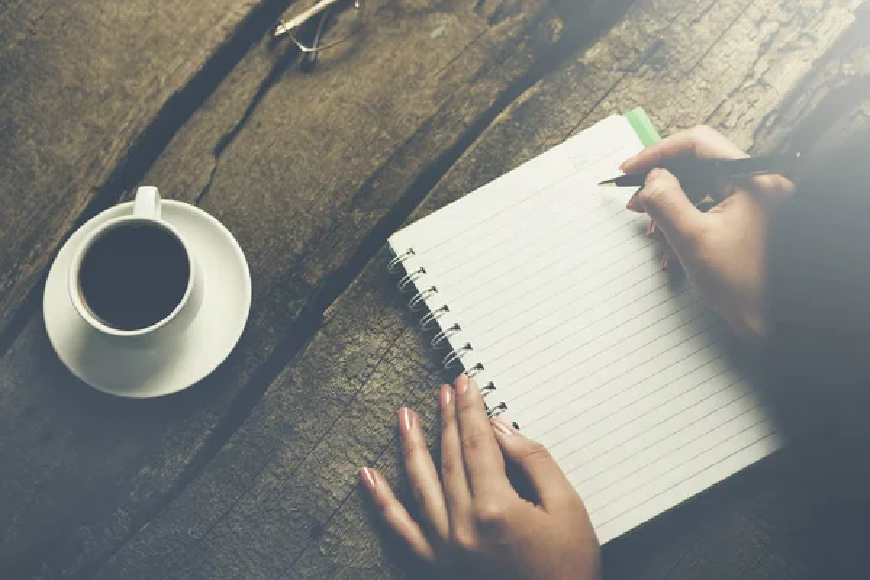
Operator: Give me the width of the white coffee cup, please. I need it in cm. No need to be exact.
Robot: ~9 cm.
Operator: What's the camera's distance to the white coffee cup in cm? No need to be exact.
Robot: ~47 cm.
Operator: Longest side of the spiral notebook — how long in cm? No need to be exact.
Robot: ~23 cm.
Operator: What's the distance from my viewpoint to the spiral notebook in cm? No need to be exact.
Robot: ~54 cm.
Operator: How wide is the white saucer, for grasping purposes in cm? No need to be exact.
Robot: ~12 cm.
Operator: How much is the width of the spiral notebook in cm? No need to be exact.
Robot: ~14 cm.
